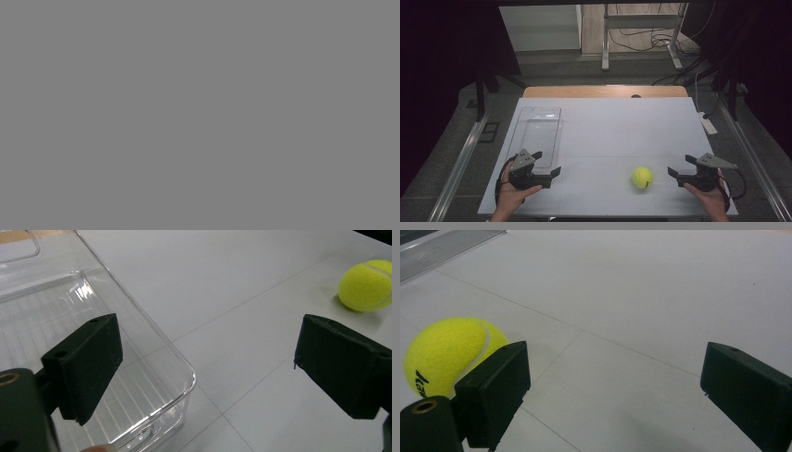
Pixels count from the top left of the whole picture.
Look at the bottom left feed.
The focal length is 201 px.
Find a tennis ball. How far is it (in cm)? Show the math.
Pixel: (367, 285)
Opposite edges: (364, 263), (364, 311)
Size in pixels = 311 - 263 = 48 px
Physical size ≈ 6.4 cm
Depth = focal length × physical size / size in pixels = 201 × 6.4 / 48 = 26.8 cm
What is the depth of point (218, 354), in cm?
21.8
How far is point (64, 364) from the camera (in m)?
0.06
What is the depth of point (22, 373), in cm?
6.1
